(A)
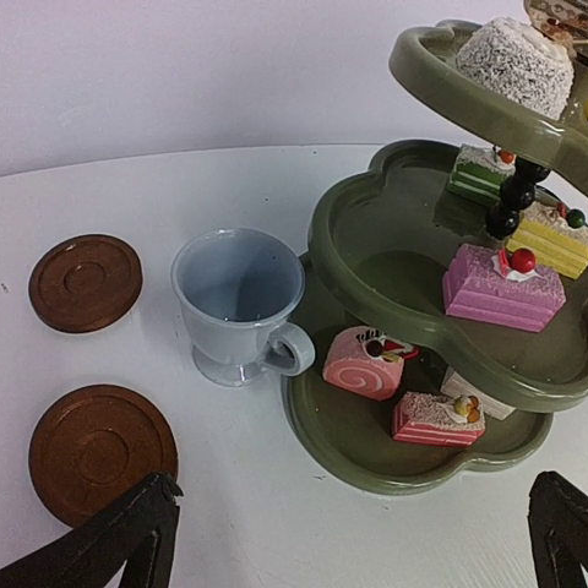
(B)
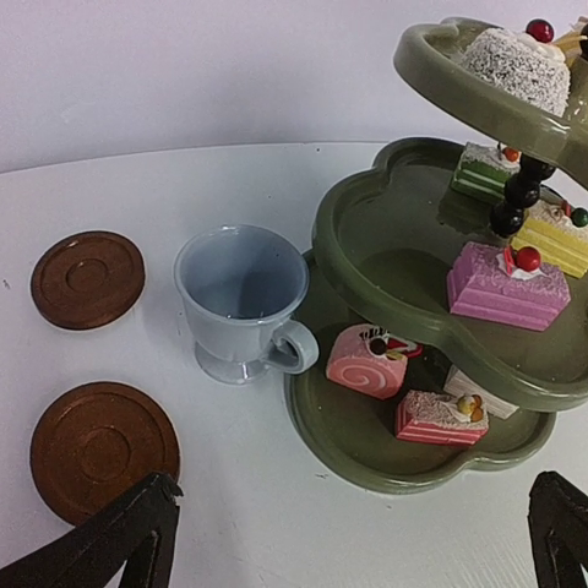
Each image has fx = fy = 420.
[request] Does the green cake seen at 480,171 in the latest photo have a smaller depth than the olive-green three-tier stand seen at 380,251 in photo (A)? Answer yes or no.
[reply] no
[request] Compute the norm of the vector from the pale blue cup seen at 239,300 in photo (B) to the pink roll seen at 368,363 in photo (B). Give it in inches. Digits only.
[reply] 4.3
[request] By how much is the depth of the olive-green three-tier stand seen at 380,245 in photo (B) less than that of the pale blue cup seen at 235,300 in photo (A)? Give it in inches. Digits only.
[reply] 2.3
